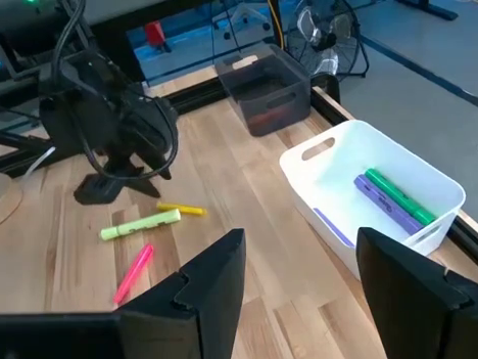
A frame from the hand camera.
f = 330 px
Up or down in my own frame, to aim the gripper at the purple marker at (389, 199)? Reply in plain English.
In the gripper's own frame, pointing straight at the purple marker at (389, 199) requires the gripper to move down.

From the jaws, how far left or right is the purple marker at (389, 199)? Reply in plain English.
The side-to-side move that centers the gripper on the purple marker at (389, 199) is 5.5 inches to the right.

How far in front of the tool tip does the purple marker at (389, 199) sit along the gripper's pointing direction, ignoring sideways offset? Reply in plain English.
The forward distance from the fingertips along the gripper's pointing direction to the purple marker at (389, 199) is 11.8 inches.

